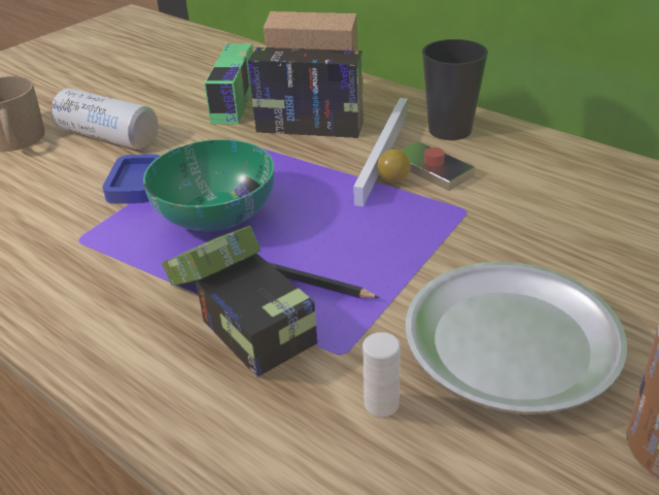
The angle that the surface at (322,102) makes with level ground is 90°.
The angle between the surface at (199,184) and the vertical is 50°.
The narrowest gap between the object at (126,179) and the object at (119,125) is 2.4 cm.
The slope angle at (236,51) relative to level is 0°.
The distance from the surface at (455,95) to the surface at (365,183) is 16.8 cm.
